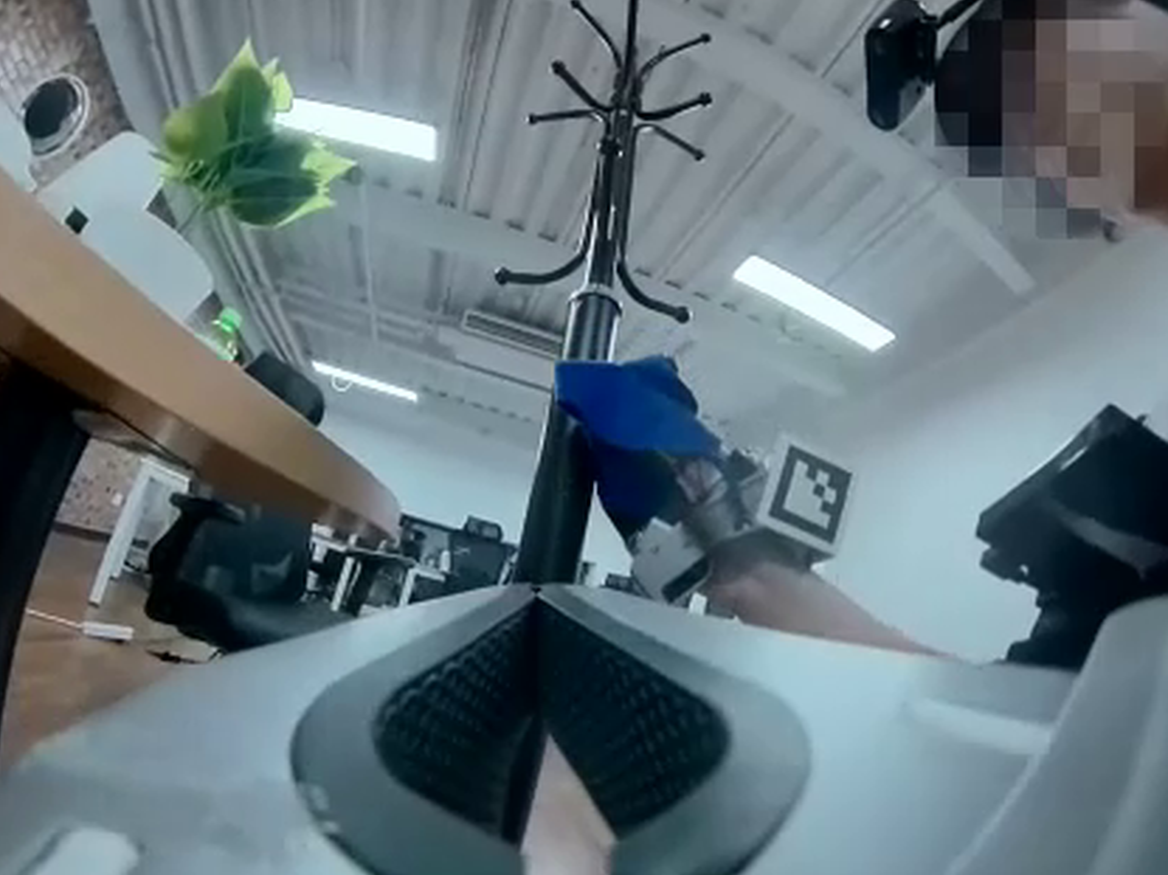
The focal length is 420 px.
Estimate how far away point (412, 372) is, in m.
4.73
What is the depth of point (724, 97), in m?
1.82
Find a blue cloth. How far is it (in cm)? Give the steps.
Position in the image: (637, 412)
Edges: (607, 365), (672, 496)
Size in pixels = √((672 - 607)² + (496 - 365)²) = 146 px
Actual size ≈ 10.3 cm
Depth = focal length × actual size / size in pixels = 420 × 10.3 / 146 = 29.6 cm
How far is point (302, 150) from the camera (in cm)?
32.3
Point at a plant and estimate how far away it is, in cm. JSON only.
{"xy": [223, 147], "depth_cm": 26.8}
